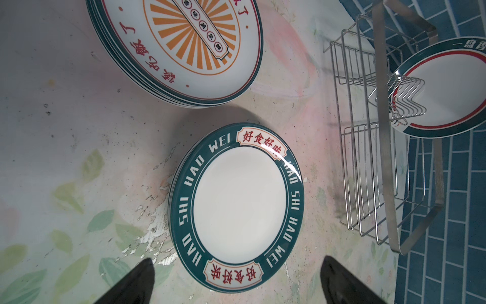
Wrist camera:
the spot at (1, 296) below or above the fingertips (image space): below
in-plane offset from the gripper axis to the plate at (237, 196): right: 0.003 meters / down: 0.061 meters
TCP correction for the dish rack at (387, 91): right: 0.235 meters / up: 0.067 meters
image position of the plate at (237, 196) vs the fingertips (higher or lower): higher
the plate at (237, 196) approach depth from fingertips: 0.141 meters
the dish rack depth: 0.261 meters
